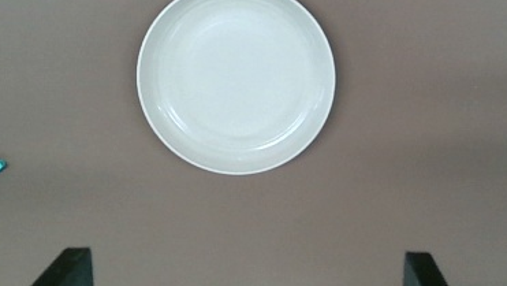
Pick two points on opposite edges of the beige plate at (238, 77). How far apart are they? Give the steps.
Actual size ~ 19.9 cm
Edges: (137, 77), (335, 77)
Size in pixels = 335 - 137 = 198 px
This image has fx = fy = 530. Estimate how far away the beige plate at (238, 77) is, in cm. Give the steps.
Distance from the camera = focal length * actual size / size in pixels = 530 * 19.9 / 198 = 53.3 cm
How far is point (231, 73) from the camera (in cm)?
54.7
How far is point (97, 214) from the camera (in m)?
0.586
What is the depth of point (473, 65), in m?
0.548
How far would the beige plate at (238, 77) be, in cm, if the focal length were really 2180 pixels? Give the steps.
Distance from the camera = focal length * actual size / size in pixels = 2180 * 19.9 / 198 = 219.1 cm
